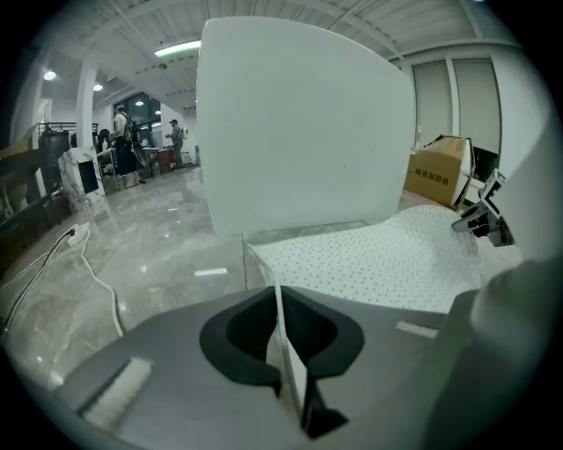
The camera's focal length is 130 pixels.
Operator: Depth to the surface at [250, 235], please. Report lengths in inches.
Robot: 14.3 inches, roughly.
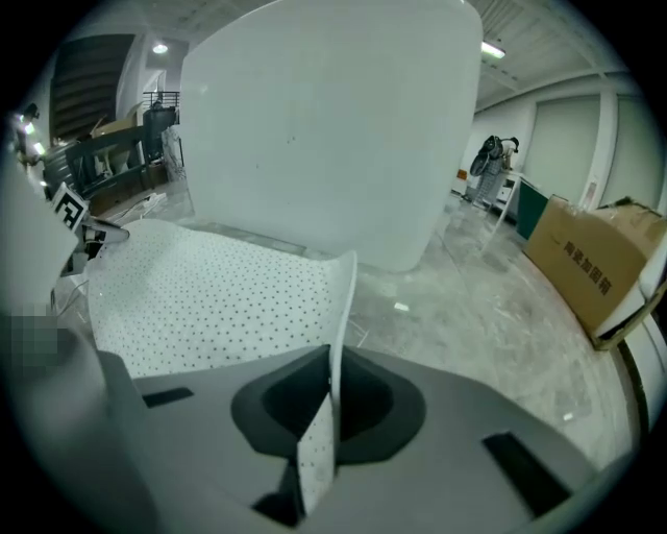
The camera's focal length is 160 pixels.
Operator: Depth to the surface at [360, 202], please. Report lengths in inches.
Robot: 10.5 inches, roughly.
